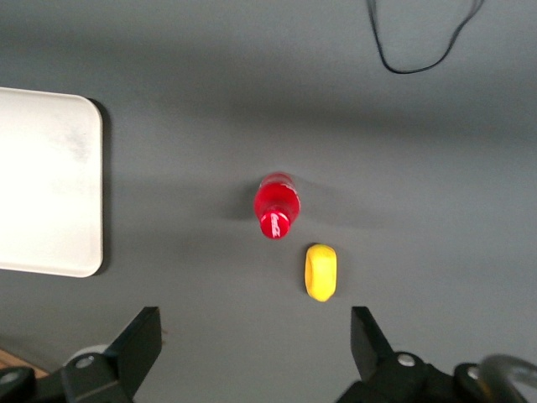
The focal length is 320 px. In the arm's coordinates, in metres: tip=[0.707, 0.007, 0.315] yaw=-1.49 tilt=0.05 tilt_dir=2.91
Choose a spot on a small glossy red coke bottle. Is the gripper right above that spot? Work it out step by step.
Small glossy red coke bottle: pixel (277, 201)
Going straight down, the gripper lands at: (264, 234)
Offset right in the picture ≈ 0.011 m
Offset up in the picture ≈ 0.024 m
Picture right, in the arm's axes = (cos(yaw), sin(yaw)) = (cos(-1.49), sin(-1.49)) = (0.081, -0.997)
Picture up, in the arm's axes = (-sin(yaw), cos(yaw)) = (0.997, 0.081)
Move = offset right × picture right + offset up × picture up = 0.011 × (0.081, -0.997) + 0.024 × (0.997, 0.081) = (0.025, -0.009) m
Target = tip + move = (0.707, 0.007) + (0.025, -0.009) = (0.732, -0.002) m
Length of the move = √(0.025² + (-0.009)²) = 0.027 m
Lined up (within 0.02 m)? 0.027 ≥ 0.02, so no
